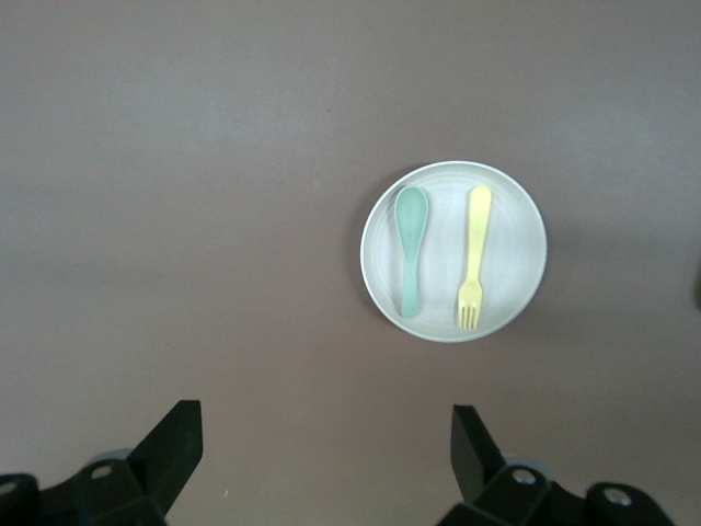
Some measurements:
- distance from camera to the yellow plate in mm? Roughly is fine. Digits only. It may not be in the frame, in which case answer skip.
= skip
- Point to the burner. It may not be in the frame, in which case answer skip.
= skip
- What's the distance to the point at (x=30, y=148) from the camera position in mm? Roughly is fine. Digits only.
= 482
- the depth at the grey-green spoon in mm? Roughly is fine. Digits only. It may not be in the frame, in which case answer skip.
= 472
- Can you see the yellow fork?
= Yes.
